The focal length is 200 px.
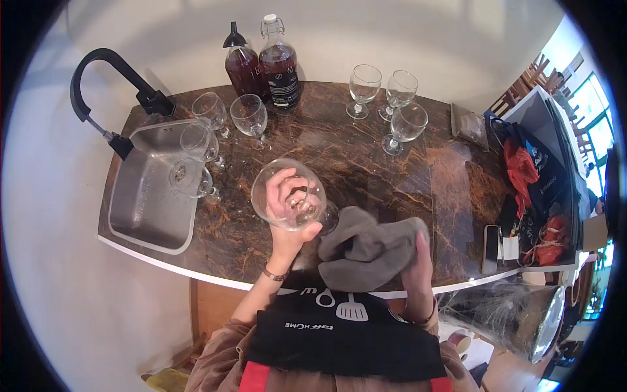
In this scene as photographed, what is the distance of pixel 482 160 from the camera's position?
0.50m

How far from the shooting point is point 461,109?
1.660 feet

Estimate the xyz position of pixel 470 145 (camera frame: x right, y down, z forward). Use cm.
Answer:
(53.7, -16.5, 51.4)

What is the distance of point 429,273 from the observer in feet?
0.75

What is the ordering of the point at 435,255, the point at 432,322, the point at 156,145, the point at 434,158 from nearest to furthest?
the point at 432,322, the point at 435,255, the point at 434,158, the point at 156,145

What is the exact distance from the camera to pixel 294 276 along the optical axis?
1.474 feet

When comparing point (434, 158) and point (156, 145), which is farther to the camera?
point (156, 145)

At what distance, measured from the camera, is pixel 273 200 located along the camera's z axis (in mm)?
268

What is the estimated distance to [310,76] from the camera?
1.876 feet

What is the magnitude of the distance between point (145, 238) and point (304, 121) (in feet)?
2.27

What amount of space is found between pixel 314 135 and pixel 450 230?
0.46 m

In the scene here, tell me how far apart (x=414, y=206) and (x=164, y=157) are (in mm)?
1021

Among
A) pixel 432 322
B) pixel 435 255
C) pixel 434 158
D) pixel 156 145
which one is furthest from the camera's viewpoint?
pixel 156 145

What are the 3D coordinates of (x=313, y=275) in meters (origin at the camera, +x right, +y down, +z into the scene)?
(0.003, 0.183, 0.430)

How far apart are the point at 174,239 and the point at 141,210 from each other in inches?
11.48

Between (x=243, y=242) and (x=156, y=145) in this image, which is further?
(x=156, y=145)

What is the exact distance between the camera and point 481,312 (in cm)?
37.0

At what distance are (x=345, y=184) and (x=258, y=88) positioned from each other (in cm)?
35.1

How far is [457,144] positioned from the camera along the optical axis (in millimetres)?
515

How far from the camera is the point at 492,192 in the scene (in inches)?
18.49

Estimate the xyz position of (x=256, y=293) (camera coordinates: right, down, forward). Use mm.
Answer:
(-93, 166, 301)

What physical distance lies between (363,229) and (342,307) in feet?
0.41

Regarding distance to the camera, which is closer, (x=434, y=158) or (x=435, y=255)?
(x=435, y=255)
